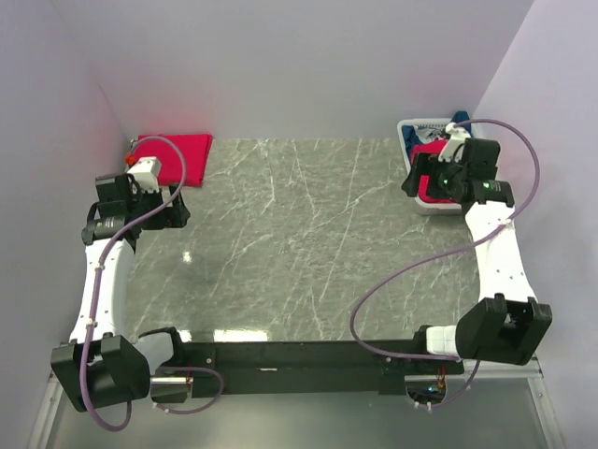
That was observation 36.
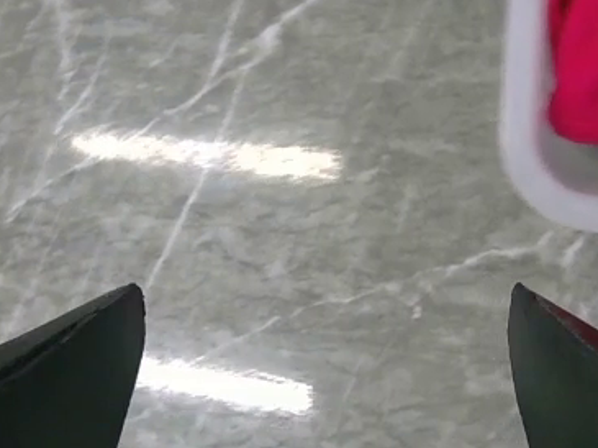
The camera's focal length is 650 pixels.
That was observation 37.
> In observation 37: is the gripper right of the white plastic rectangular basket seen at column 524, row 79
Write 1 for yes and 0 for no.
0
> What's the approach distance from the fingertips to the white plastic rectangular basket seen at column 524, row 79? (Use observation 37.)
5.1 inches
